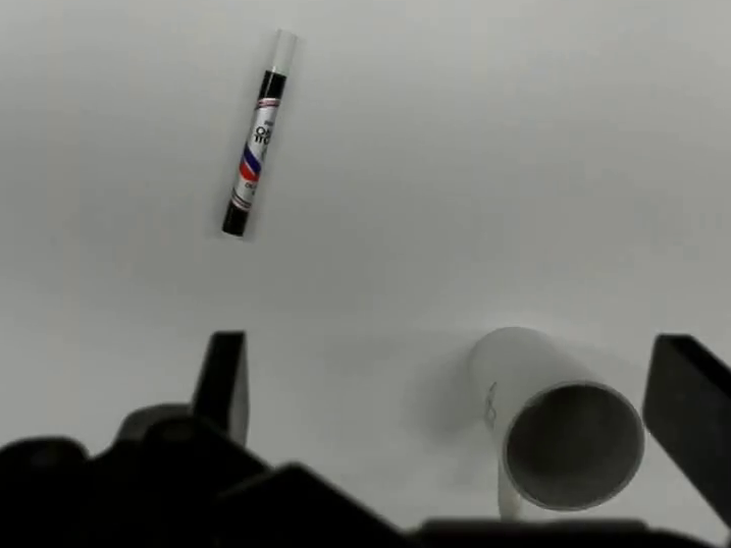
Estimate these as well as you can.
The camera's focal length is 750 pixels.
Find the distance between the point at (122, 365) and the camera. I need it in m. Return JSON.
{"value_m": 0.543}
Find the distance between the point at (698, 138) and the camera. I need it in m. Return JSON.
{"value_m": 0.542}
Find the distance between the point at (29, 208) and the camera. I need it in m. Return JSON.
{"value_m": 0.511}
Find the distance between the point at (584, 111) and the camera. I need it in m. Return JSON.
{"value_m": 0.531}
